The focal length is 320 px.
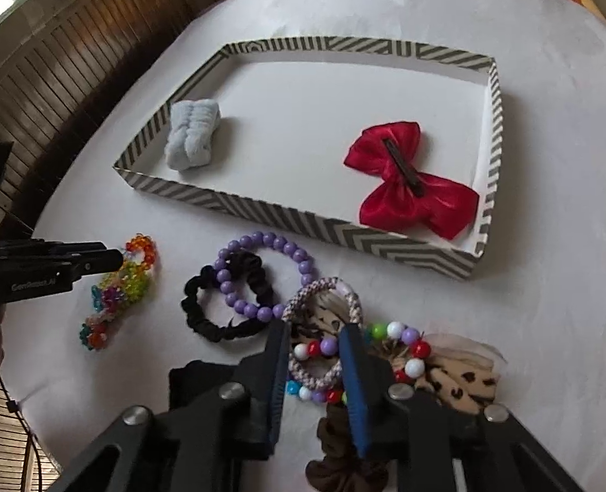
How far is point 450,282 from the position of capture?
7.15 inches

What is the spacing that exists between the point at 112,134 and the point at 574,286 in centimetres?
55.7

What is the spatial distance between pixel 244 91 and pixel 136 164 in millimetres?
149

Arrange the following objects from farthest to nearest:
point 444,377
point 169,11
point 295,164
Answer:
point 169,11 → point 295,164 → point 444,377

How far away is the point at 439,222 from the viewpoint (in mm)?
188

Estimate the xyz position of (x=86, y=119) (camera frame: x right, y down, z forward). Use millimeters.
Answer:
(-431, -251, 480)

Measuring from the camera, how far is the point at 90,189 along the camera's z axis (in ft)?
1.097

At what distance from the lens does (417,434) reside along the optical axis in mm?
60

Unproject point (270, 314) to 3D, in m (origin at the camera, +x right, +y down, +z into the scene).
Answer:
(-0.020, 0.042, 0.188)

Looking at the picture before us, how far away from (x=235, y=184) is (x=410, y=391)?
22.5 centimetres

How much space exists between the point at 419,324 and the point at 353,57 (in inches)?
11.38

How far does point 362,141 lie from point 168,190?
16.8 centimetres

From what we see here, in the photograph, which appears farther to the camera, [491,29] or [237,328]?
[491,29]

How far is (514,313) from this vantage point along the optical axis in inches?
6.34

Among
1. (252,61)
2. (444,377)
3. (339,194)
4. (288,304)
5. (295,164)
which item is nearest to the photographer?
(444,377)

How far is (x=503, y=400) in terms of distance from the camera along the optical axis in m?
0.140

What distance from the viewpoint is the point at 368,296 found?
7.55 inches

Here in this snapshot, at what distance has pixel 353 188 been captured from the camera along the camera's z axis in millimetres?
231

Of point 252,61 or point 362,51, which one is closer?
point 362,51

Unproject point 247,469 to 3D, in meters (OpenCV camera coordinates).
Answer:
(-0.035, 0.137, 0.156)

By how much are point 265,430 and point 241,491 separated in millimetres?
137

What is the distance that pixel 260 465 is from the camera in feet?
0.512

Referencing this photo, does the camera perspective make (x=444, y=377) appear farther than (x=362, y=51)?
No
